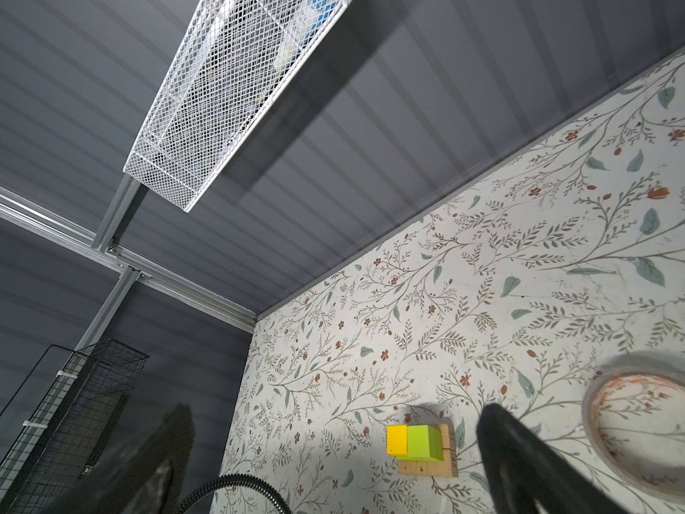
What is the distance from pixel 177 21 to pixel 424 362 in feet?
1.888

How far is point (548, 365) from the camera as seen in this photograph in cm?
32.8

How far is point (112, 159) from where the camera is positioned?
1.862 feet

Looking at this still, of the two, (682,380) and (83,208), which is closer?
(682,380)

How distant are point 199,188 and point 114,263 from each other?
0.500m

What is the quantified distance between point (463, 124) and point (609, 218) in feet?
0.799

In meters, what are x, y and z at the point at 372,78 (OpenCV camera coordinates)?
(0.044, -0.256, 0.444)

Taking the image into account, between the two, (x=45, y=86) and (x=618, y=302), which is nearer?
(x=618, y=302)

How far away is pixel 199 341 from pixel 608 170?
954 millimetres

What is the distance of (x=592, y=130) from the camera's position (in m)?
0.415

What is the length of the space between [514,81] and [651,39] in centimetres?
16.5

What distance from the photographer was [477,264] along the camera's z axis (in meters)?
0.451

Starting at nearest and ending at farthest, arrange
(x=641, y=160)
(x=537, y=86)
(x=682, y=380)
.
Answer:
1. (x=682, y=380)
2. (x=641, y=160)
3. (x=537, y=86)

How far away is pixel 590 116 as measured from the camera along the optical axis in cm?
42.6

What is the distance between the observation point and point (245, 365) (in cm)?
92.5

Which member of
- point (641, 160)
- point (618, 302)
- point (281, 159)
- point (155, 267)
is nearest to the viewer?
point (618, 302)

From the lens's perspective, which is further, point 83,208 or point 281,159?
point 83,208

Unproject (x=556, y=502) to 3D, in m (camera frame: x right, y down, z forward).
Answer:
(0.047, 0.050, 0.066)

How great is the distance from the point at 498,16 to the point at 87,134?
701 millimetres

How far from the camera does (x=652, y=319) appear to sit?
0.286 m

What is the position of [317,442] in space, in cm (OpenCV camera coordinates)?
(-4.5, 30.4, 51.6)

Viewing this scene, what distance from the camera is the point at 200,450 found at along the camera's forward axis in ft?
2.458

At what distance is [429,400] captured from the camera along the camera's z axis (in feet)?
1.332
